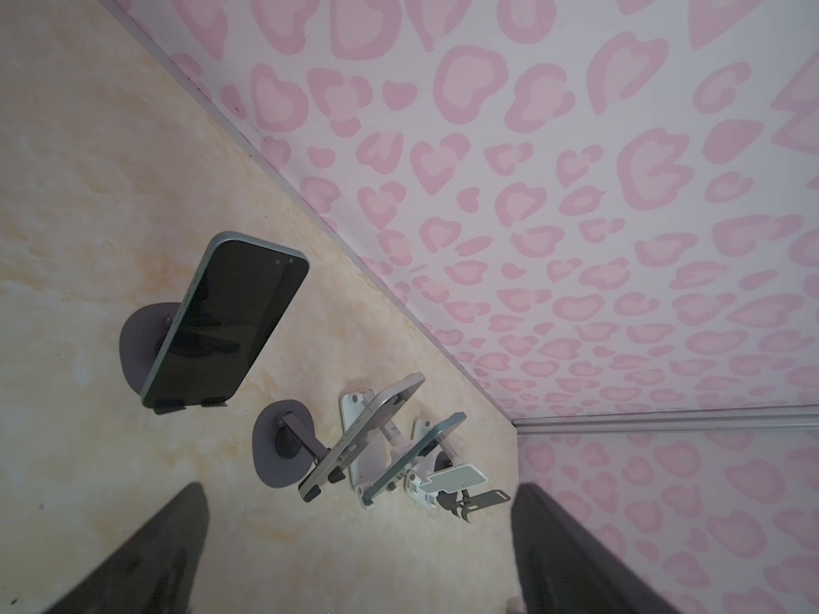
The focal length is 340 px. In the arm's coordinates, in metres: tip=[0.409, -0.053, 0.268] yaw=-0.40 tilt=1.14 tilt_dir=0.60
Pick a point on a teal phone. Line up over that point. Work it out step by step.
Teal phone: at (250, 273)
Spot straight below the gripper: (92, 476)
Offset right in the image ≈ 0.020 m
Offset up in the image ≈ 0.113 m
Image right, in the arm's axes = (cos(yaw), sin(yaw)) = (cos(-0.40), sin(-0.40)) = (0.921, -0.389)
Image up, in the arm's axes = (-sin(yaw), cos(yaw)) = (0.389, 0.921)
Move = offset right × image right + offset up × image up = 0.020 × (0.921, -0.389) + 0.113 × (0.389, 0.921) = (0.062, 0.096) m
New position = tip + move = (0.409, -0.053) + (0.062, 0.096) = (0.471, 0.043) m
Length of the move = √(0.062² + 0.096²) = 0.114 m
Lined up before the move (within 0.02 m)? 0.114 ≥ 0.02, so no
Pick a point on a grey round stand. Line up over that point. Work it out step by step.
Grey round stand: at (281, 459)
Spot straight below the gripper: (92, 476)
Offset right in the image ≈ 0.164 m
Offset up in the image ≈ 0.012 m
Image right, in the arm's axes = (cos(yaw), sin(yaw)) = (cos(-0.40), sin(-0.40)) = (0.921, -0.389)
Image up, in the arm's axes = (-sin(yaw), cos(yaw)) = (0.389, 0.921)
Move = offset right × image right + offset up × image up = 0.164 × (0.921, -0.389) + 0.012 × (0.389, 0.921) = (0.156, -0.053) m
New position = tip + move = (0.409, -0.053) + (0.156, -0.053) = (0.565, -0.106) m
Length of the move = √(0.156² + (-0.053)²) = 0.165 m
Lined up before the move (within 0.02 m)? 0.165 ≥ 0.02, so no
